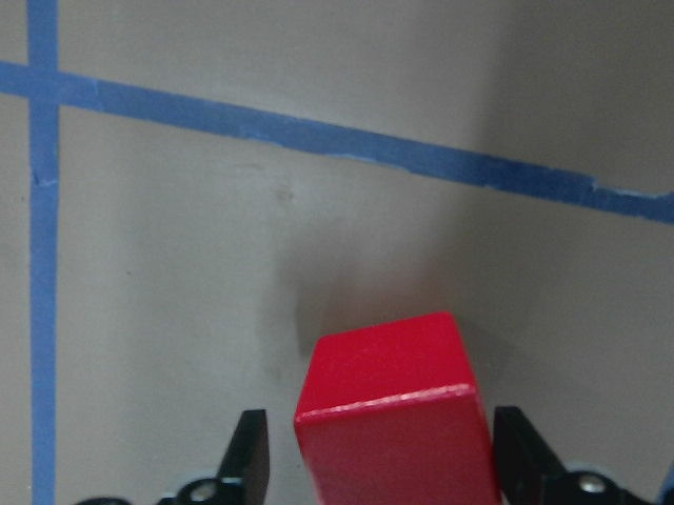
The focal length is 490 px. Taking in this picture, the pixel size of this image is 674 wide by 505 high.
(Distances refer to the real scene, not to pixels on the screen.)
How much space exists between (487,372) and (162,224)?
12.4 centimetres

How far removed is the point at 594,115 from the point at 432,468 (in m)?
0.113

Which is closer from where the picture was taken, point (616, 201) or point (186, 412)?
point (616, 201)

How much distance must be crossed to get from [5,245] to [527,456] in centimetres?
18.1

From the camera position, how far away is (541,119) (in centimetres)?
14.8

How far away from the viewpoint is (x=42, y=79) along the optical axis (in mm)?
156

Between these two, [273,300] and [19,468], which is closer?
[273,300]

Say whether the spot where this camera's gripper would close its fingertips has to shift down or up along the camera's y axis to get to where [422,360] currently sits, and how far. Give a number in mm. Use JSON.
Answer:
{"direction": "up", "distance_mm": 28}

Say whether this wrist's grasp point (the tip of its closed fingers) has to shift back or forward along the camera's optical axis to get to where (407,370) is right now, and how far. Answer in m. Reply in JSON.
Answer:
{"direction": "back", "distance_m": 0.026}

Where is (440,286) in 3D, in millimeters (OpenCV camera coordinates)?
(34, 11, 165)

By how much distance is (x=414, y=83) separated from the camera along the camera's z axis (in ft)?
0.486

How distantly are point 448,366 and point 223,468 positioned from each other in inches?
2.43

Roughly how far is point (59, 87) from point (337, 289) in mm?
112

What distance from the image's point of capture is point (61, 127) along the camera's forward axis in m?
0.160

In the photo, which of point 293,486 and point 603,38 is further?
point 603,38

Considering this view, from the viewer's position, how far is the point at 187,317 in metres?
0.176

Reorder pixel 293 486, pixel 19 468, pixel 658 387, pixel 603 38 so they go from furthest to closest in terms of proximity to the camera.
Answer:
1. pixel 19 468
2. pixel 658 387
3. pixel 603 38
4. pixel 293 486

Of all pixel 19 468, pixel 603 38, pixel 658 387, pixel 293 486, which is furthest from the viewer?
pixel 19 468

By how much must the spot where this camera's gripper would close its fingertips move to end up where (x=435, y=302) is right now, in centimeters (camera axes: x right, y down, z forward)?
(2.0, -4.1, 0.7)

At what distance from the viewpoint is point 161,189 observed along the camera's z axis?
16.4cm

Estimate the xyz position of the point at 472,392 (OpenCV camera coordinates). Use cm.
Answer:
(3.2, 3.4, 12.0)

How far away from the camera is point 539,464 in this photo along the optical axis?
0.111m

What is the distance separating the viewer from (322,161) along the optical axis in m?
0.157

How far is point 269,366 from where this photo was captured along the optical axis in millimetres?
179

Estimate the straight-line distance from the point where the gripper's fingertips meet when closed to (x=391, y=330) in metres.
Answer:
0.033

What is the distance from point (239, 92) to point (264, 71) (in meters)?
0.010

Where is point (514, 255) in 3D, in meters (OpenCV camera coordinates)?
(0.057, 0.000, 0.160)
